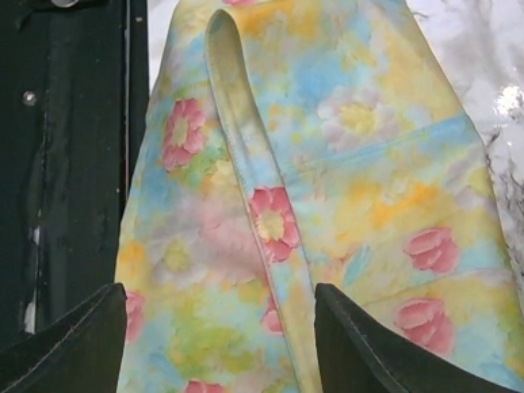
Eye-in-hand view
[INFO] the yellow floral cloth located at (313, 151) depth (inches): 12.9
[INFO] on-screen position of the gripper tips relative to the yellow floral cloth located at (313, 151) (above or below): below
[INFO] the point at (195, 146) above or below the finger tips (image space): above
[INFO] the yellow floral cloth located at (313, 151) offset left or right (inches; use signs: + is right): 2.0
